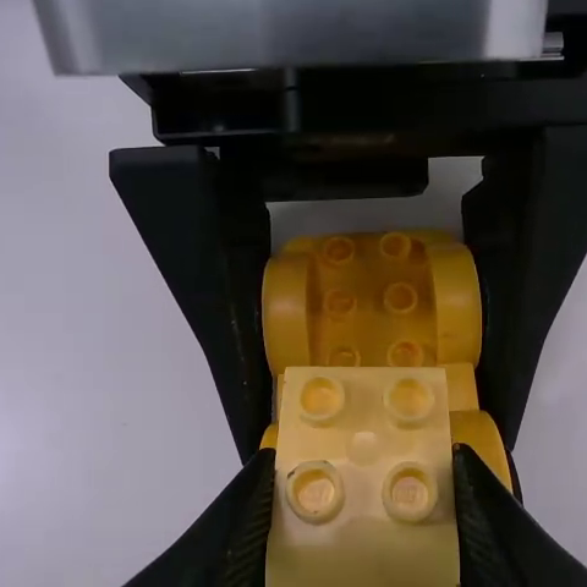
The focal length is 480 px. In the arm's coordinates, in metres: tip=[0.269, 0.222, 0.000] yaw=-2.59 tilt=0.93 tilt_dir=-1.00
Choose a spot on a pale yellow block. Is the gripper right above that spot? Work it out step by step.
Pale yellow block: at (363, 538)
Where the gripper would land: (362, 474)
Gap right in the image ~ 0.001 m
Gap up in the image ~ -0.011 m
Image right, in the arm's axes = (cos(yaw), sin(yaw)) = (cos(-2.59), sin(-2.59)) = (-0.852, -0.524)
Image up, in the arm's axes = (-sin(yaw), cos(yaw)) = (0.524, -0.852)
Move = gap right * image right + gap up * image up = 0.001 * (-0.852, -0.524) + (-0.011) * (0.524, -0.852) = (-0.007, 0.009) m
Target = tip + move = (0.269, 0.222) + (-0.007, 0.009) = (0.262, 0.231) m
Distance to move = sqrt((-0.007)**2 + 0.009**2) = 0.011 m
Lined up (within 0.02 m)? 0.011 < 0.02, so yes
